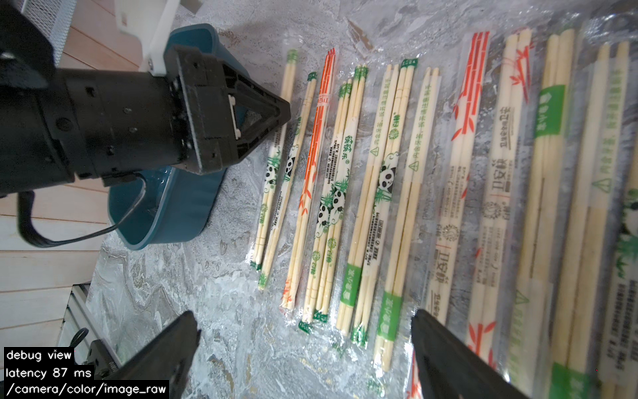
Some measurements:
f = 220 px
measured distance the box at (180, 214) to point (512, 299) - 10.8 inches
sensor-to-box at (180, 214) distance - 9.3 inches
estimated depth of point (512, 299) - 4.8 inches
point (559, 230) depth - 4.6 inches
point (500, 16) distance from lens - 5.9 inches
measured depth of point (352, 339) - 6.4 inches
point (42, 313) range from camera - 18.9 inches
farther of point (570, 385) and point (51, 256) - Point (51, 256)
